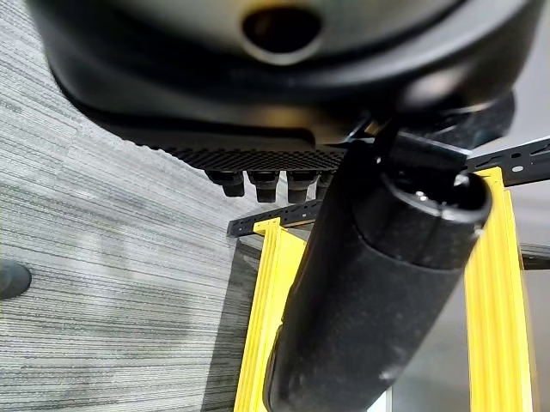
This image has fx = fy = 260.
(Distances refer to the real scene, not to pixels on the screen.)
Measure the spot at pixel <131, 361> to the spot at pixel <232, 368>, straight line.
249 mm
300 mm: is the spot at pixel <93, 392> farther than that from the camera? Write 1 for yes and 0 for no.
1
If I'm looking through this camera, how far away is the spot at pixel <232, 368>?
678 mm
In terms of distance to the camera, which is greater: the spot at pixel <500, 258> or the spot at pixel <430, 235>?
the spot at pixel <500, 258>
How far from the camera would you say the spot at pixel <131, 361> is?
532 mm
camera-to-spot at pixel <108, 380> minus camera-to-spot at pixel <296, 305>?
434 mm
